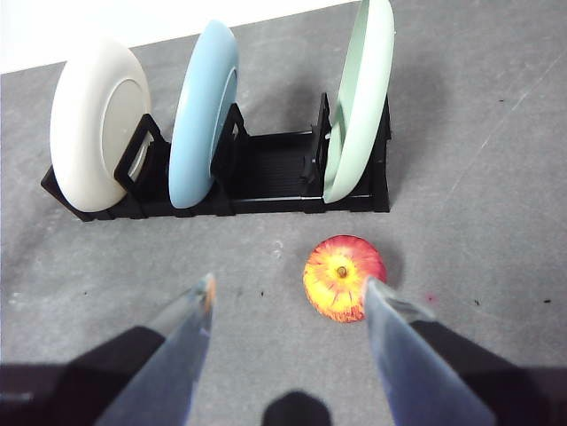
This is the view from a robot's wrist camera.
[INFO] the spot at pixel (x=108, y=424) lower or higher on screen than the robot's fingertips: lower
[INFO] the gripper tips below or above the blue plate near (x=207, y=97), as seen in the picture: below
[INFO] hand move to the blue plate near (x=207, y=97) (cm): left by 7.0; up by 4.0; forward by 24.1
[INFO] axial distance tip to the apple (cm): 17.2
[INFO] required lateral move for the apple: right
